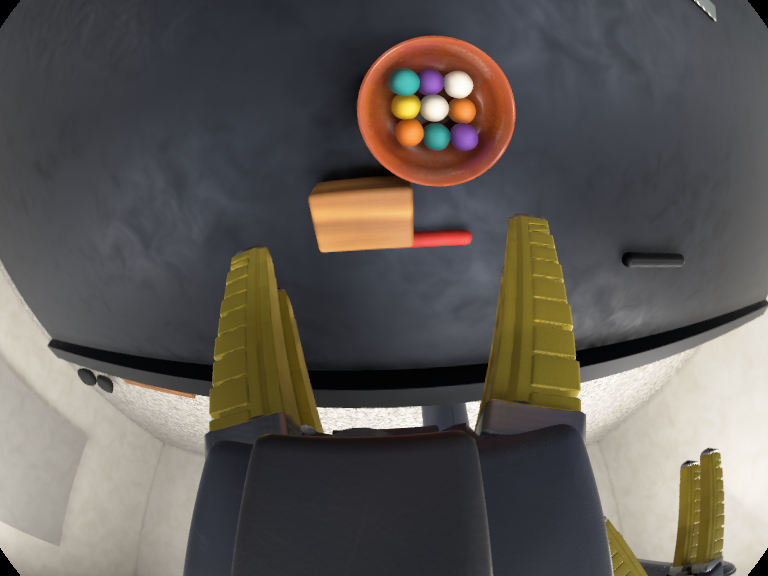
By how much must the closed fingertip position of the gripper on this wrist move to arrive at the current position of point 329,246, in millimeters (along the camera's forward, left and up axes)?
(108, 53, 24)

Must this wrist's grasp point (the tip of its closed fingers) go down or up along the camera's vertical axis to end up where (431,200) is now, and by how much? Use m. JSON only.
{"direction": "up", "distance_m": 0.073}

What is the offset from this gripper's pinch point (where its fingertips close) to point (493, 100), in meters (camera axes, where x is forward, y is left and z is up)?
(0.032, -0.086, 0.137)

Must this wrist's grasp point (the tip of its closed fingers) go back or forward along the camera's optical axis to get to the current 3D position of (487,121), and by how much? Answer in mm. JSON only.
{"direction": "forward", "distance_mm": 49}

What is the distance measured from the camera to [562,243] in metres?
0.293

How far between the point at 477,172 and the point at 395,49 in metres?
0.114

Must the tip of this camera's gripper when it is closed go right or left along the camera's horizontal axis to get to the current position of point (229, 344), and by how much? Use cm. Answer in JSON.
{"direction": "left", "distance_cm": 5.4}

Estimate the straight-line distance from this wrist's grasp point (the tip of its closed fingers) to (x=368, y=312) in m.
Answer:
0.226

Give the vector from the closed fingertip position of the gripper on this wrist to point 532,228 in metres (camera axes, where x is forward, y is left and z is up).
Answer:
(-0.035, -0.063, 0.012)

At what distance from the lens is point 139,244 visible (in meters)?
0.286

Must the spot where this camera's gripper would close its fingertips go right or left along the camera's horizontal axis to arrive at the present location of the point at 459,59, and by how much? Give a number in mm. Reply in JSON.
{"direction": "right", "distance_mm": 55}

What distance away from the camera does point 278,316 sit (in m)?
0.106

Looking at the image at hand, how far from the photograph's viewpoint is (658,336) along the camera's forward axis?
16.67 inches

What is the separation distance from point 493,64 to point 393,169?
114 mm

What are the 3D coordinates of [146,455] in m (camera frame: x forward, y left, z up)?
(4.156, 5.780, -4.077)

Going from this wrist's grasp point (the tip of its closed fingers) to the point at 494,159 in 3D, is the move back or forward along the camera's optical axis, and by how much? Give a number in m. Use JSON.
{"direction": "forward", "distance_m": 0.047}

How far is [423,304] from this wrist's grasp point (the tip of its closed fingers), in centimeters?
21.9

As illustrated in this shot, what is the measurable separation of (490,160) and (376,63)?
11.4 centimetres

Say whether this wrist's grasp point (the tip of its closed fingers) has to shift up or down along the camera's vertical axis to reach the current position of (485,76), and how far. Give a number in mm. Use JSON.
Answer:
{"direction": "up", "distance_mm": 150}

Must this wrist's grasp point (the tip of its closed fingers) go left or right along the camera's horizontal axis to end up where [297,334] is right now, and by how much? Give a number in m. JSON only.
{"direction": "left", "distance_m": 0.047}
